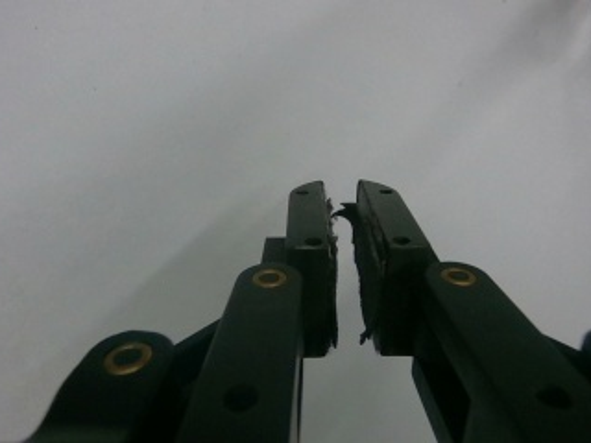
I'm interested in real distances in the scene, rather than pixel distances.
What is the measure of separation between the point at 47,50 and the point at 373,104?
0.13 m

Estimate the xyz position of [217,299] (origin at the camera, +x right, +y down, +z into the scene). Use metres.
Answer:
(-0.027, 0.027, 0.140)

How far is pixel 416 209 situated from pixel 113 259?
0.11 meters

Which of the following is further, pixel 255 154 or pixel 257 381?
pixel 255 154

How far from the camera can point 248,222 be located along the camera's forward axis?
0.15 metres

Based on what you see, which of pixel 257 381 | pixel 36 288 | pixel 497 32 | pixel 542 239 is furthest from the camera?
pixel 497 32

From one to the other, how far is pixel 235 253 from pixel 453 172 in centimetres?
9.3

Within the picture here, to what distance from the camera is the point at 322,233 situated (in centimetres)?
8.8

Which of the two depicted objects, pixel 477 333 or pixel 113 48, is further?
pixel 113 48

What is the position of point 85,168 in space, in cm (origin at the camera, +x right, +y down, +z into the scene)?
(-7.5, -1.9, 14.7)

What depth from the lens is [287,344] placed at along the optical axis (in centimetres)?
6.0

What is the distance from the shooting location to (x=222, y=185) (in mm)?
150

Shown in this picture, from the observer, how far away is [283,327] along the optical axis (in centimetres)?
6.4

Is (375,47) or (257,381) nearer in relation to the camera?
(257,381)

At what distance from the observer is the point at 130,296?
0.14 metres

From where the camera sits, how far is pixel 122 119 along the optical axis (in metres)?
0.15

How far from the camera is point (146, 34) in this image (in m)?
0.16

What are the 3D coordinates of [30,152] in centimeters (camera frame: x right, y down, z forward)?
(-9.5, -2.5, 14.7)

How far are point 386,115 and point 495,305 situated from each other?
11.4 centimetres

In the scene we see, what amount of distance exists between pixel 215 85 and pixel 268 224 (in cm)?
6.0

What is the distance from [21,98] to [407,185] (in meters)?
0.15

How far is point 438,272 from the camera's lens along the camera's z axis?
76 millimetres

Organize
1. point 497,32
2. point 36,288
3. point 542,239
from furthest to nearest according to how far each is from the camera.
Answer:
point 497,32 > point 542,239 > point 36,288
